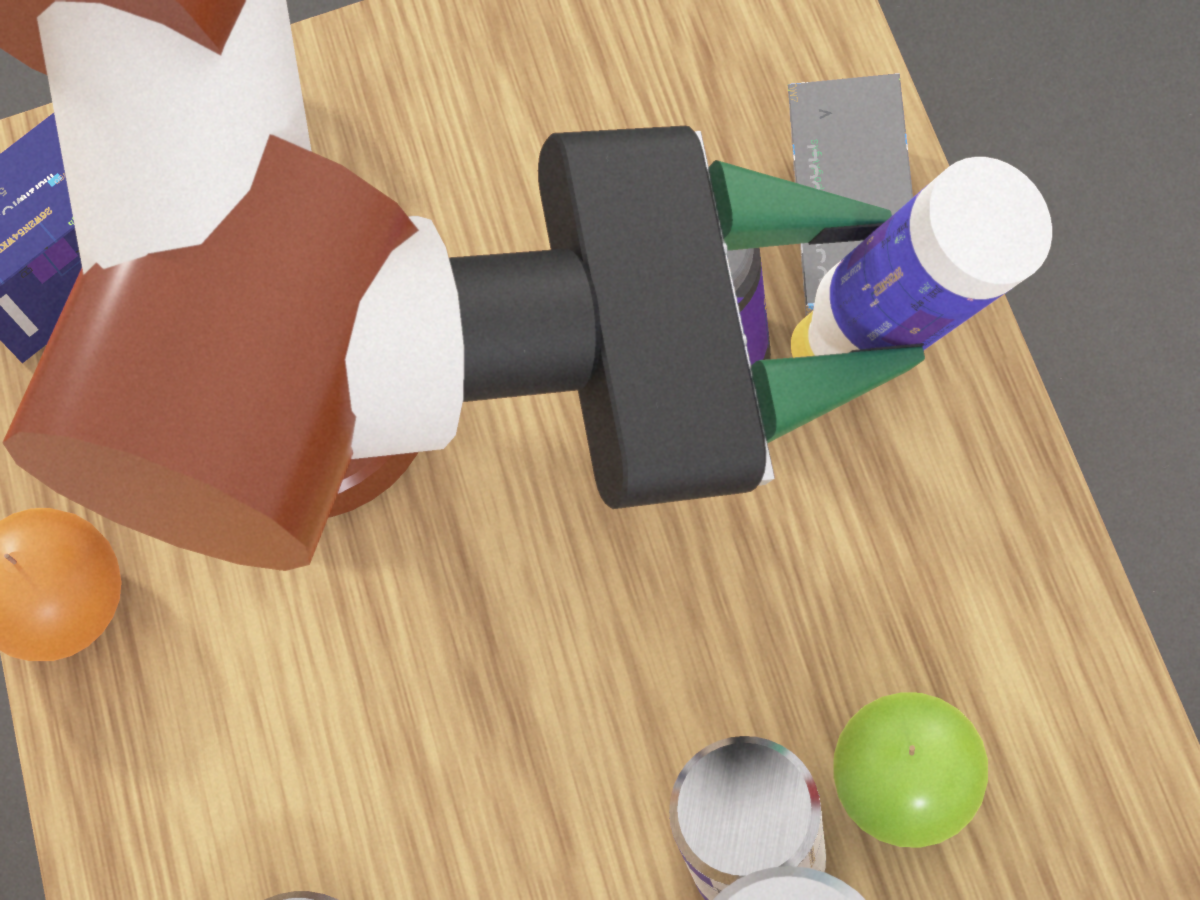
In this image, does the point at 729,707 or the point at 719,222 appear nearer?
the point at 719,222

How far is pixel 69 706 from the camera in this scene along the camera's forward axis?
1.050 metres

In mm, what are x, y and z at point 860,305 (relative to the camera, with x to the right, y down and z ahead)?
(94, -52, 717)

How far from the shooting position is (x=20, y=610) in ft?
3.281

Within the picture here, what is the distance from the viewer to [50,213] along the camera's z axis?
1.080 m

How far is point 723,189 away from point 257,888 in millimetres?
480

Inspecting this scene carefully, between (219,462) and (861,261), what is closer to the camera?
(219,462)

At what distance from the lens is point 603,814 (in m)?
0.993

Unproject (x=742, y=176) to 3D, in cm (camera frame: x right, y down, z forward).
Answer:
(5.1, -9.7, 70.9)

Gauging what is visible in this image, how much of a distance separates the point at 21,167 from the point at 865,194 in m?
0.460

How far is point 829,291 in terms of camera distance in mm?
739

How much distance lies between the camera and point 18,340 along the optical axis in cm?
111.2

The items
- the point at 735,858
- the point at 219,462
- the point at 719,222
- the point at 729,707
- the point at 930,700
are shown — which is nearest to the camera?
the point at 219,462

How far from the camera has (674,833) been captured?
0.866 metres

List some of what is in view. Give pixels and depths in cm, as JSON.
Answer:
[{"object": "bottle", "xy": [932, 262], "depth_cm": 66.8}]

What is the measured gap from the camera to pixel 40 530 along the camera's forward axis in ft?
3.324

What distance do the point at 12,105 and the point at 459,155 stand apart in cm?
101.3

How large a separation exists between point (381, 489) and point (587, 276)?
16.44 inches
